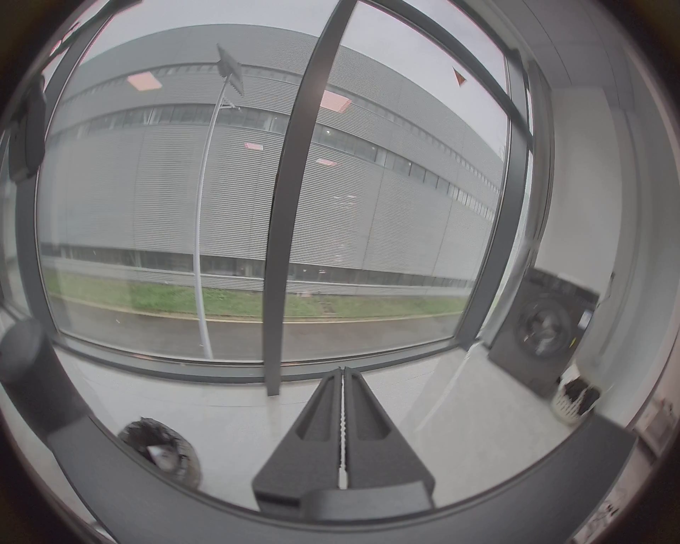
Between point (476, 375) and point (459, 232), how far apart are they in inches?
40.25

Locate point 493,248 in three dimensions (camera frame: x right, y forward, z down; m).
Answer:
(1.211, 1.168, -0.194)

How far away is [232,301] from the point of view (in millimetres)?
694

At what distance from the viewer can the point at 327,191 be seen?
2.168ft

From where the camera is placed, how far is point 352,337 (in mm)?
980

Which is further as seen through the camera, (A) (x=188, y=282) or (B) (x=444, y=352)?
(B) (x=444, y=352)

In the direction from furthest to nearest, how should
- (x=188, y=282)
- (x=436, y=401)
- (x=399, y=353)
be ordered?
(x=399, y=353) → (x=436, y=401) → (x=188, y=282)

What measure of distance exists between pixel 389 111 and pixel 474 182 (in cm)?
70.8

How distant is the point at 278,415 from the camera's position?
631 millimetres

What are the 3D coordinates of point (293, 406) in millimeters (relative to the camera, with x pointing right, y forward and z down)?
(-198, 695, 585)

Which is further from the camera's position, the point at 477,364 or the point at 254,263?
the point at 477,364

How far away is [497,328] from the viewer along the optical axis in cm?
131.4

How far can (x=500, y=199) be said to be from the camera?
41.58 inches

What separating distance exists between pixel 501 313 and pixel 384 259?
4.543ft

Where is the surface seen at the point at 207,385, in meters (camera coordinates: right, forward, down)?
(-0.597, 0.654, 0.515)

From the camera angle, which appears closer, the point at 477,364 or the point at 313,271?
the point at 313,271

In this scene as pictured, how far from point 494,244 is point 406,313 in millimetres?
937

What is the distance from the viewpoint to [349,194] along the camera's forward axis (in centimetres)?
69.3

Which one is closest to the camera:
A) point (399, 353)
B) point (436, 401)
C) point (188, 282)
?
point (188, 282)

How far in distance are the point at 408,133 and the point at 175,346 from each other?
4.681 feet

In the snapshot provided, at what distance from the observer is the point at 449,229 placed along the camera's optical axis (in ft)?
3.131

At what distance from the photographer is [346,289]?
2.788 feet

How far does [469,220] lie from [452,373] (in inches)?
40.45
